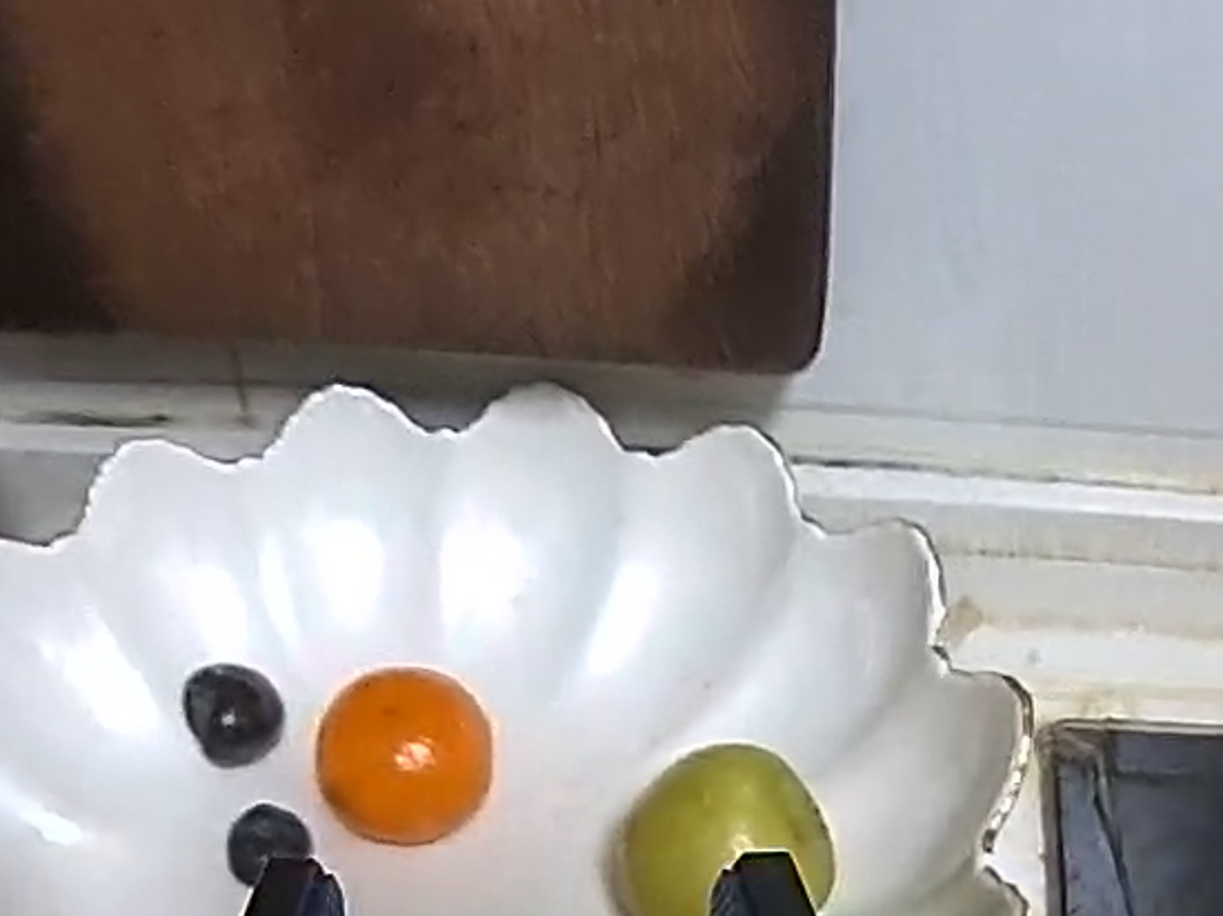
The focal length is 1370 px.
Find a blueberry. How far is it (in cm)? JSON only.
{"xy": [227, 705], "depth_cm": 36.2}
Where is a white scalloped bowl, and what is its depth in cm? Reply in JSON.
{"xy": [634, 605], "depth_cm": 38.9}
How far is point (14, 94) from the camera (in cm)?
35.6
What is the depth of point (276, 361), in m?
0.431
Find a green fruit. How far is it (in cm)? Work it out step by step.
Pixel: (721, 805)
Edges: (616, 884), (816, 805)
Span in pixels = sqrt((816 - 616)**2 + (884 - 805)**2) = 215 px
Physical span ~ 4.8 cm
Distance = focal length * physical span / span in pixels = 1370 * 4.8 / 215 = 30.6 cm
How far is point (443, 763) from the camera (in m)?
0.331
